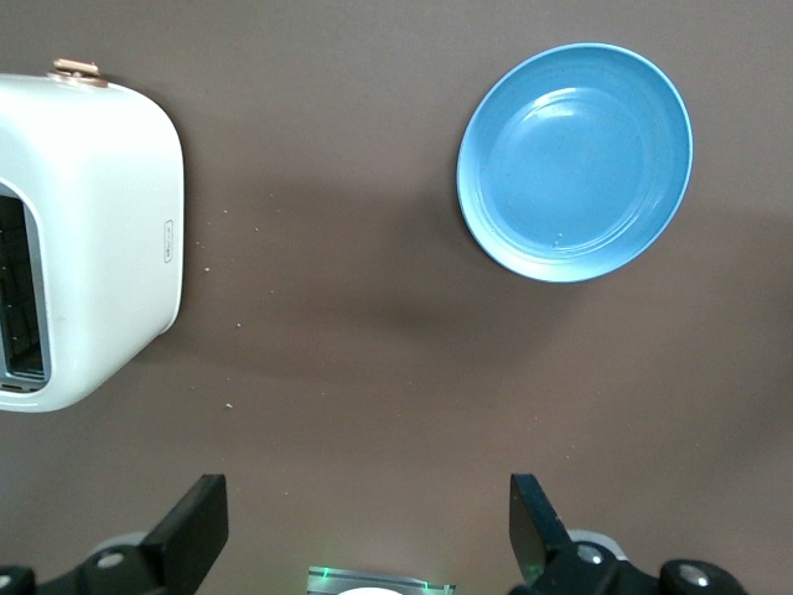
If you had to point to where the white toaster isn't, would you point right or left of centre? Right.
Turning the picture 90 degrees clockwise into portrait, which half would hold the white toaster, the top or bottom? Top.
